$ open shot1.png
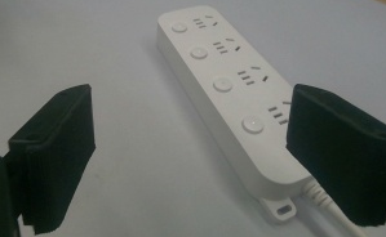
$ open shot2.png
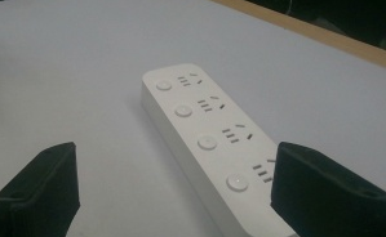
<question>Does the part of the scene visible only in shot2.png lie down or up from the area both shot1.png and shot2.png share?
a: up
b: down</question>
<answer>a</answer>
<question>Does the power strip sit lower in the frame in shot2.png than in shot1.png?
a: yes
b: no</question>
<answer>a</answer>
